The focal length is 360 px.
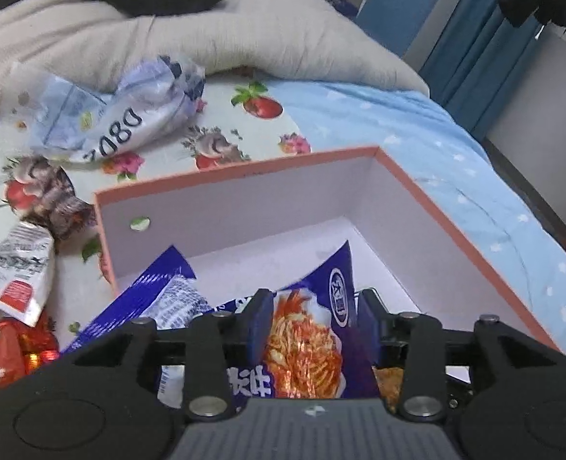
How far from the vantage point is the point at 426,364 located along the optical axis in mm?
74

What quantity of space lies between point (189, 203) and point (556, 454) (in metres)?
0.314

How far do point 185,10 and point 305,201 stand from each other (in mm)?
497

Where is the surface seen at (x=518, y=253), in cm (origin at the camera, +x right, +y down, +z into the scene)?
(40.2, 4.5, 53.1)

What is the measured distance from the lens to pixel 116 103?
15.48 inches

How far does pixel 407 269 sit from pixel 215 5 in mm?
691

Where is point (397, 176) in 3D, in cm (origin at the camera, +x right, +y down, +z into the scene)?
(12.6, -5.8, 38.3)

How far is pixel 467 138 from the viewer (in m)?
0.763

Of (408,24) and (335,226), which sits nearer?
(335,226)

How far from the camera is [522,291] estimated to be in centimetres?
46.9

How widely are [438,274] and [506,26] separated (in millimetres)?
1998

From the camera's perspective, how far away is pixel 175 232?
13.22 inches

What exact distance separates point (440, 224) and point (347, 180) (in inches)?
4.78

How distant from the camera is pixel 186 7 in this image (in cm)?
60.6

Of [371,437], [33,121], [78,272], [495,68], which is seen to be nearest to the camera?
[371,437]

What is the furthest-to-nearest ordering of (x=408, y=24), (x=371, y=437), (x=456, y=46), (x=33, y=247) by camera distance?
(x=456, y=46) → (x=408, y=24) → (x=33, y=247) → (x=371, y=437)

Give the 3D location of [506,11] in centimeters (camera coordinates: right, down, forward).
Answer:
(80.9, -80.4, 96.8)

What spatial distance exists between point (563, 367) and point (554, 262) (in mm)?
674

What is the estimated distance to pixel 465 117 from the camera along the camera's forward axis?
6.551ft

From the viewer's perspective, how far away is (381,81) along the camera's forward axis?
751 millimetres

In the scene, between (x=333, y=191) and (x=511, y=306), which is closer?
(x=511, y=306)

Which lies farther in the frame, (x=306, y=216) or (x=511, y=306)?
(x=306, y=216)

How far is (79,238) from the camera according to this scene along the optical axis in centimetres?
35.0
